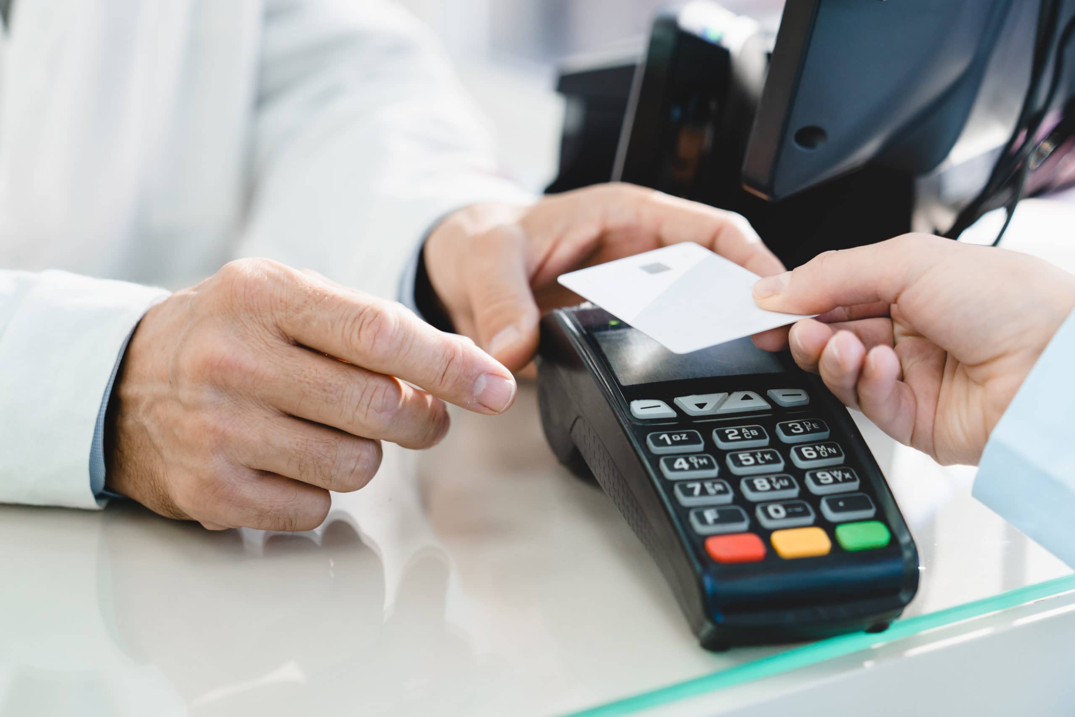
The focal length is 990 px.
Weighing the white credit card located at (677, 296) against the number key located at (703, 492) for camera distance, the nearer is the number key.
Measured point to point, the payment terminal located at (729, 479) and the white credit card located at (677, 296) are 7.9 centimeters apart.
Given the point at (714, 496) and the point at (106, 413), the farther one from the lens is the point at (106, 413).
The distance of the number key located at (703, 492) from the shirt cuff located at (100, 433) is about 20.6 centimeters.
The estimated distance from the point at (785, 384) to the point at (686, 460) is 5.8 centimeters.
The estimated distance from the point at (714, 496) to the point at (106, 413) is 21.4 centimeters.
From where the picture was taken, the payment terminal is about 30.0 centimeters away.
The shirt cuff located at (100, 433) lies at roughly 34.0 centimeters from the camera.
